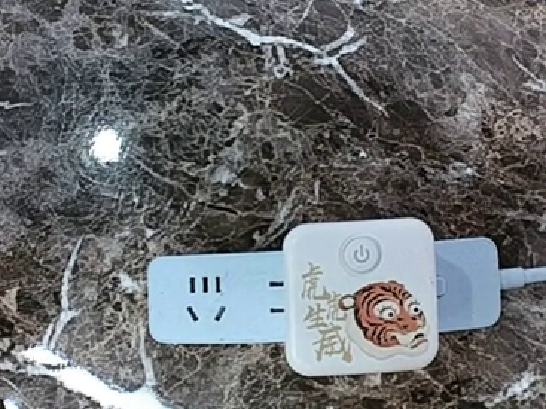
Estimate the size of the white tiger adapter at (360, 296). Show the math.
Real size ≈ 5.5 cm
Opposite edges: (285, 299), (436, 294)
Apparent size = √((436 - 285)² + (299 - 294)²) = 151 px
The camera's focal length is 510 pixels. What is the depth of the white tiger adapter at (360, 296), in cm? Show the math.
Depth = focal length · real size / apparent size = 510 · 5.5 / 151 = 18.6 cm
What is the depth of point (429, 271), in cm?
17.3
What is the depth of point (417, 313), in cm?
17.0
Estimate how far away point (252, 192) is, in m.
0.277
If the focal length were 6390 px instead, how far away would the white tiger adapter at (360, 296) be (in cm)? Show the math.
Depth = focal length · real size / apparent size = 6390 · 5.5 / 151 = 232.7 cm
